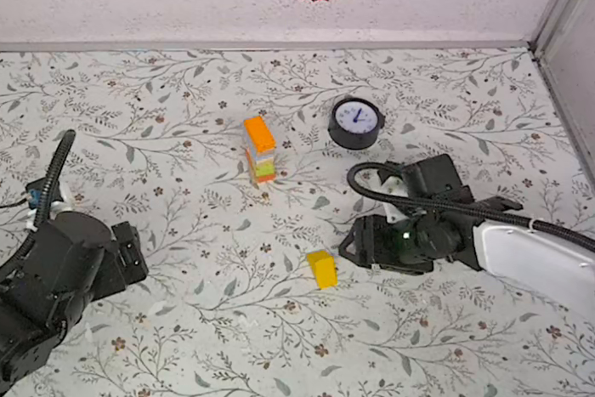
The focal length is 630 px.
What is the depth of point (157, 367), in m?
0.856
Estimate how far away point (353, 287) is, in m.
0.930
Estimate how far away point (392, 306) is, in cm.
91.2
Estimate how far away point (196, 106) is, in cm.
115.1
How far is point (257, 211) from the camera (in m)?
1.013
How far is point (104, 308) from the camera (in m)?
0.905
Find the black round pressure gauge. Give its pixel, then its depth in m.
(356, 122), 1.093 m
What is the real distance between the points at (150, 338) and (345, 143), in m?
0.459
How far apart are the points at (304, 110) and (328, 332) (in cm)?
40.1
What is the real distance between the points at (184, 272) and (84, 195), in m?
0.214
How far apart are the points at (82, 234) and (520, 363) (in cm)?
64.5
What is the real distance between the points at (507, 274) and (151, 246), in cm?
52.0
